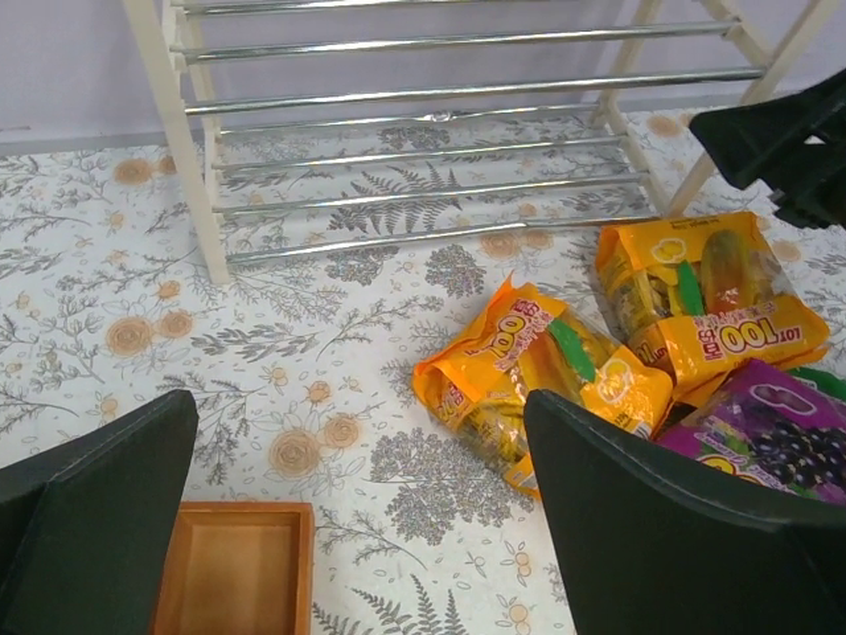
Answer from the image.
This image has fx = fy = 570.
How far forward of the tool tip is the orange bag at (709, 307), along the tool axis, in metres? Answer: Looks like 0.230 metres.
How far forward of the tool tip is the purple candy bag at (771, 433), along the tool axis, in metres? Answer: Looks like 0.104 metres.
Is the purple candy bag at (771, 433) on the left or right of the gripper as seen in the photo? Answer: Right.
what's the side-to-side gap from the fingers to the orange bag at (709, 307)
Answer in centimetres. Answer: It's 28.2 centimetres to the right.
